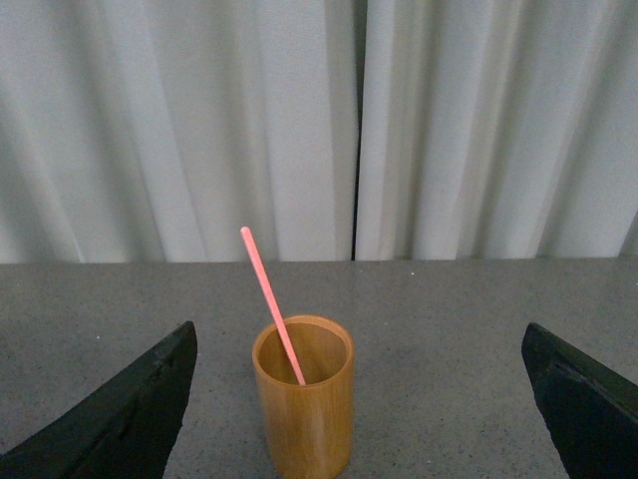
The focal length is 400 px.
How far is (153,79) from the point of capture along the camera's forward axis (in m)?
0.510

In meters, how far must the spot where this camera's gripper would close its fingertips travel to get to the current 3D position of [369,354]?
0.395

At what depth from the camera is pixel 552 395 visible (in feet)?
0.288

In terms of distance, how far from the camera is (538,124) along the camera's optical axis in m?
0.566

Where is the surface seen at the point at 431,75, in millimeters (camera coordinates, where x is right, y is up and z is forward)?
(156, 238, 554)

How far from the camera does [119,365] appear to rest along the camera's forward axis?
469mm

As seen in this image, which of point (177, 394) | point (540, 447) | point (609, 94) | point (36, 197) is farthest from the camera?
point (36, 197)

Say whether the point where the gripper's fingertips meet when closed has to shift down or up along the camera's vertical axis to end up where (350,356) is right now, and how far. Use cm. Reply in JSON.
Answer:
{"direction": "down", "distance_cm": 6.2}

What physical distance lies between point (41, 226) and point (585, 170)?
89.8 centimetres

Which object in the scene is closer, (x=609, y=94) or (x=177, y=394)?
(x=177, y=394)

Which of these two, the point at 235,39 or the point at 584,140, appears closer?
the point at 235,39

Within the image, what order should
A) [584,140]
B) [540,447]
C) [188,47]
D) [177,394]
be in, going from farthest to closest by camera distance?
[584,140] → [188,47] → [540,447] → [177,394]

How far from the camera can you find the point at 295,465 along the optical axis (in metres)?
0.327

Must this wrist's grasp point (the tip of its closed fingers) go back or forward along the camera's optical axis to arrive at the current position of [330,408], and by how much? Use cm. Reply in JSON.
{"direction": "forward", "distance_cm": 19.7}

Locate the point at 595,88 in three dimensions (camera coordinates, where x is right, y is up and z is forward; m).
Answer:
(0.384, 0.218, 0.548)

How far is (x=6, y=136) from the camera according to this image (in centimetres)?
59.2

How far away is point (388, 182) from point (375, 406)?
1.062 ft

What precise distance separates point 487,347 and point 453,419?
123 mm

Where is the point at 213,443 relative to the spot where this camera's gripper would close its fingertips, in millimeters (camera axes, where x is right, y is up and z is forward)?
(-110, -169, 279)

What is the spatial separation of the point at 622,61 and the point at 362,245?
43.7 centimetres

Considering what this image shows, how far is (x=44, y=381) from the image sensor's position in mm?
450

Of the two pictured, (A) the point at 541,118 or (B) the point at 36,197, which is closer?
(A) the point at 541,118

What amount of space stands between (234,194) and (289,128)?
0.142 m

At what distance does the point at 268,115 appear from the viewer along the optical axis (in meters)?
0.550

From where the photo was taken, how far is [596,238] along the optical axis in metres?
0.649

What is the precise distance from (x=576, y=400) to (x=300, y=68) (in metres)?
0.508

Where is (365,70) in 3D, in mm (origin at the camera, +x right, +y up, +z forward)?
(61, 234, 530)
